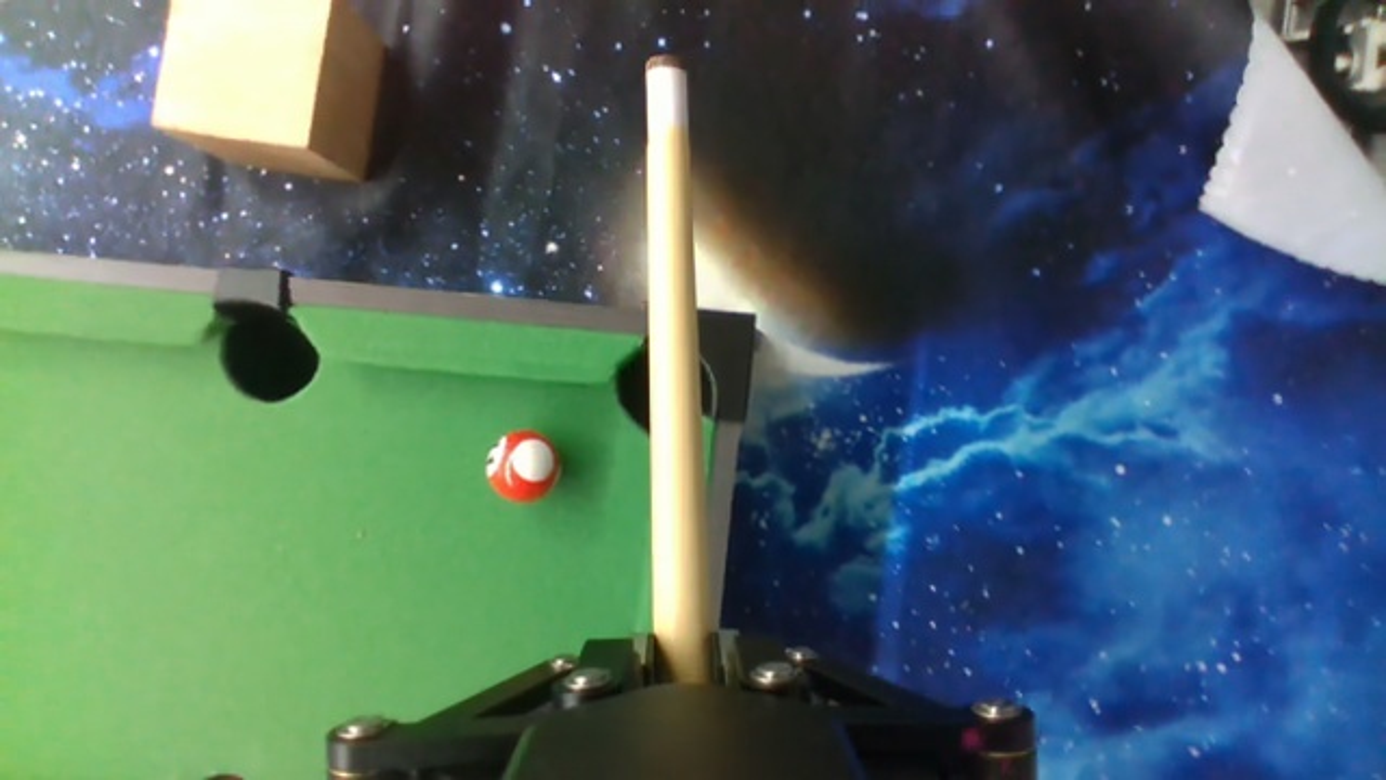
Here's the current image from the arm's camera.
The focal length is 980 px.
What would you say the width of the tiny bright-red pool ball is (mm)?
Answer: 24 millimeters
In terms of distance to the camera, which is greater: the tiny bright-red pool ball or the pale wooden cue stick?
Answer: the tiny bright-red pool ball
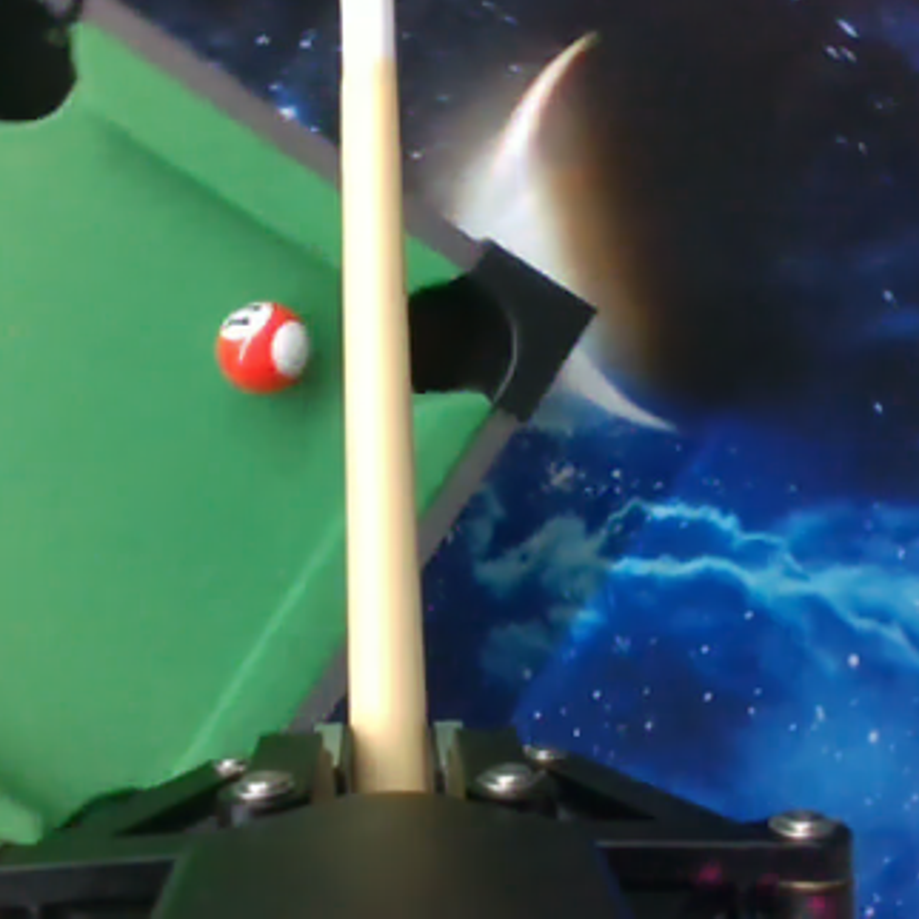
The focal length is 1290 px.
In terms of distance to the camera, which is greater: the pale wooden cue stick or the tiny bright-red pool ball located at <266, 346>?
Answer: the tiny bright-red pool ball
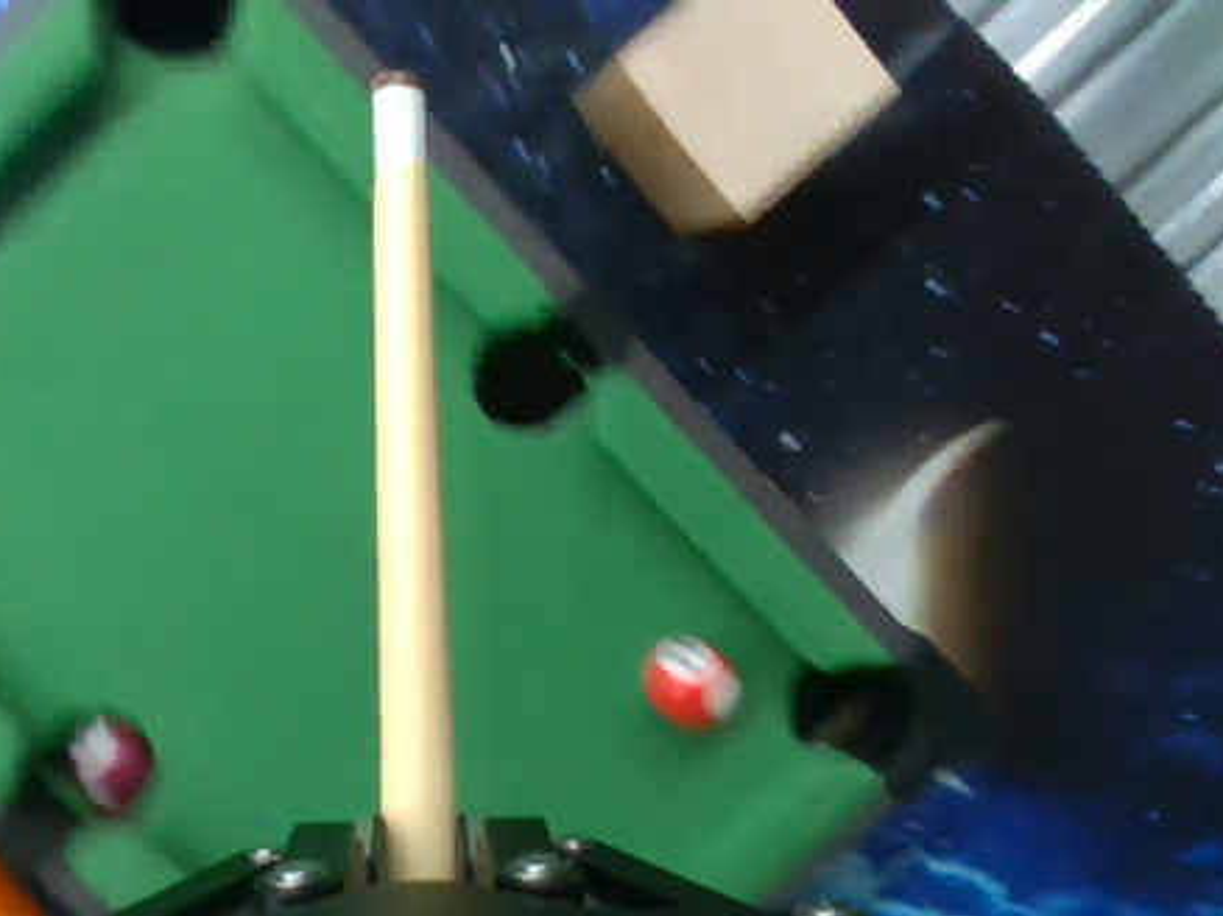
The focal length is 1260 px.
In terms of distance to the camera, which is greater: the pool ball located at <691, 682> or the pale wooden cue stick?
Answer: the pool ball
